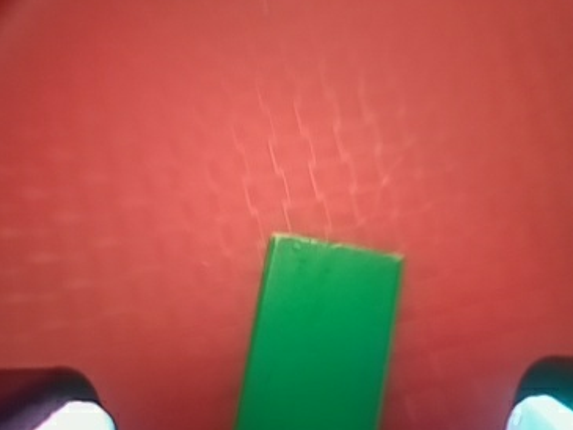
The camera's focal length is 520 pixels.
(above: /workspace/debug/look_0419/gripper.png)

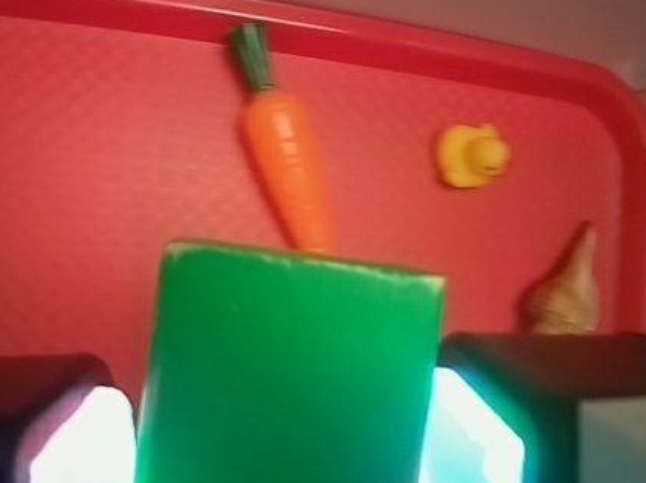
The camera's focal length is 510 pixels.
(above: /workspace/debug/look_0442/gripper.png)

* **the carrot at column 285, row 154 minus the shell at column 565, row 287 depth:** -0.054 meters
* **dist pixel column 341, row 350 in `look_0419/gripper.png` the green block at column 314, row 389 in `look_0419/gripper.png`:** 0.010 meters
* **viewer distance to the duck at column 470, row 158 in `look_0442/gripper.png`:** 0.264 meters
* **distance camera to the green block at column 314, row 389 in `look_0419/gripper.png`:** 0.112 meters
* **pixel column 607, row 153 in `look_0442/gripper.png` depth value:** 0.312 meters
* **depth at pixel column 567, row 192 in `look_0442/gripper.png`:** 0.303 meters
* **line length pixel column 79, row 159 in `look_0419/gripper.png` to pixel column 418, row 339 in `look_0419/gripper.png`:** 0.099 meters
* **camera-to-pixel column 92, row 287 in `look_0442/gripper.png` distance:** 0.217 meters
